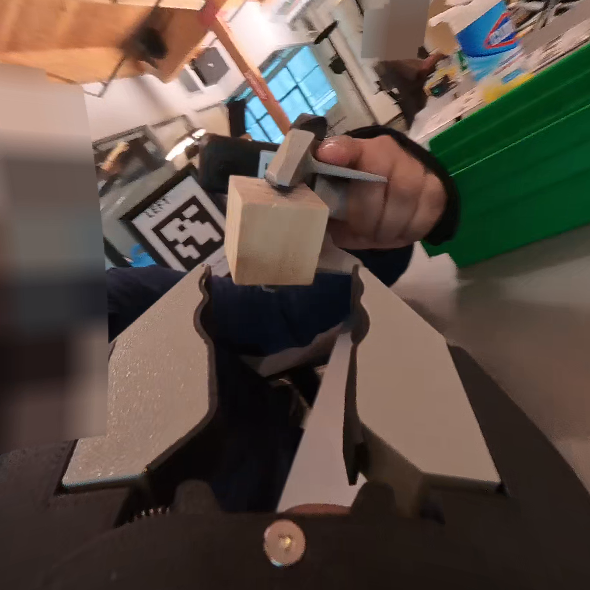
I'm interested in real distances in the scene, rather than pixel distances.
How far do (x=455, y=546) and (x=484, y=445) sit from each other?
0.02 metres

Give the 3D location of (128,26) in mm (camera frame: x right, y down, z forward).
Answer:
(-2139, -3397, 4447)

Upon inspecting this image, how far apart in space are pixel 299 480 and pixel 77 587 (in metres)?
0.27

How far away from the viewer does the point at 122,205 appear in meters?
4.46

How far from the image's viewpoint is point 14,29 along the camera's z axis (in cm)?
335.0

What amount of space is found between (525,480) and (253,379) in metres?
0.45

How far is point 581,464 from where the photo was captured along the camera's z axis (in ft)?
0.60

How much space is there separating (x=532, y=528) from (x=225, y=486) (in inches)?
14.43

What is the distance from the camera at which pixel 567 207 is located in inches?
12.64

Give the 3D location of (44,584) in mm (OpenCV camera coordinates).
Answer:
(-32, 37, 43)

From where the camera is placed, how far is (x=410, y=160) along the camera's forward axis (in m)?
0.25

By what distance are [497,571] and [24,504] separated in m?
0.07

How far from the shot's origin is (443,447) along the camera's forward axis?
2.67 inches

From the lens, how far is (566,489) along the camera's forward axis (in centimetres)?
6.2

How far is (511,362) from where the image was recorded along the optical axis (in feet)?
0.84

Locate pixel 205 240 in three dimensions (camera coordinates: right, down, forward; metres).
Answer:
(-0.250, -0.147, 0.957)

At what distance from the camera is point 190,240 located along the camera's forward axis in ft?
3.11
